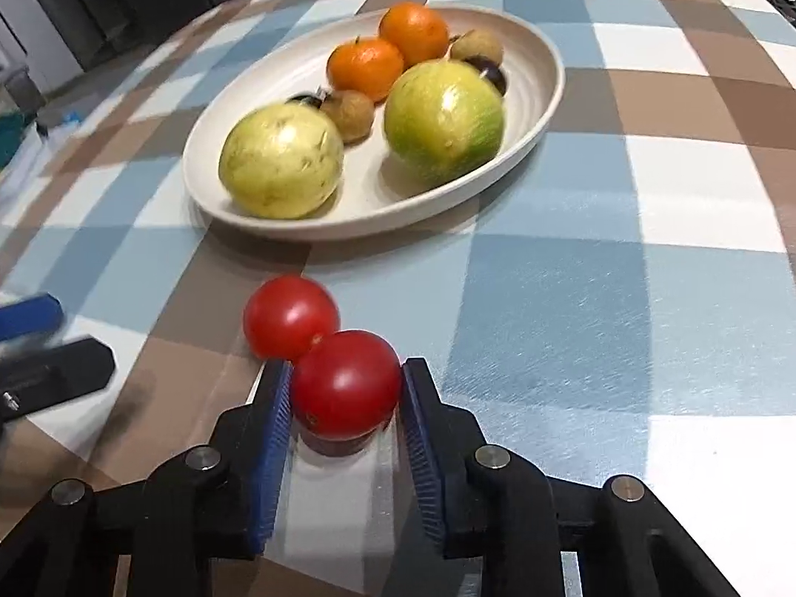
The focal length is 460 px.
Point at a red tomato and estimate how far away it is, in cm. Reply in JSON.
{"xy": [345, 385], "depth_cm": 11.0}
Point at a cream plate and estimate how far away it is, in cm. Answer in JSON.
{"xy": [300, 68], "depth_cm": 28.1}
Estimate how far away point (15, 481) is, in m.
0.160
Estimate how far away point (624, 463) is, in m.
0.100
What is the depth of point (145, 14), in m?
2.034
